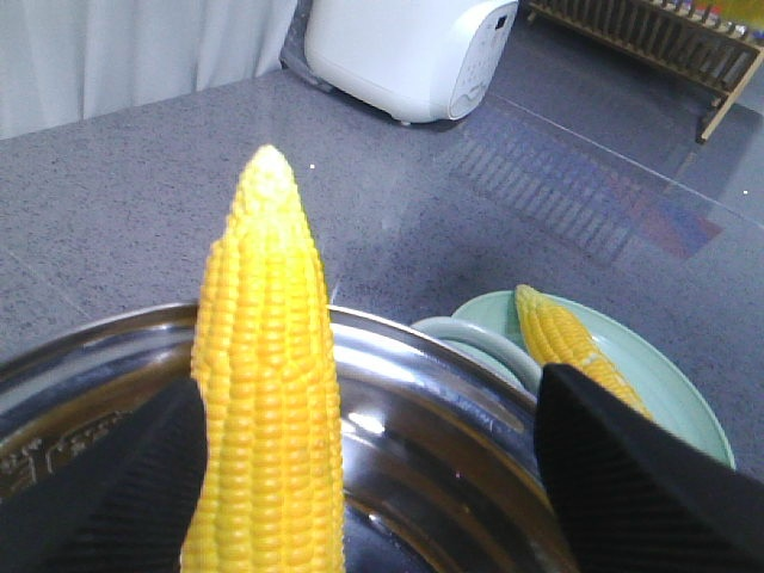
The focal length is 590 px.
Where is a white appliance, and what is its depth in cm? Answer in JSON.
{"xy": [407, 54], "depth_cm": 63.3}
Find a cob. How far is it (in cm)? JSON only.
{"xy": [269, 393], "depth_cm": 15.6}
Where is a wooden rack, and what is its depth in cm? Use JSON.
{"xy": [669, 41], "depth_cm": 109.7}
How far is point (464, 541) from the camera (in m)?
0.22
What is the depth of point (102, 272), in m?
0.40
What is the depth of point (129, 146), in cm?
51.9
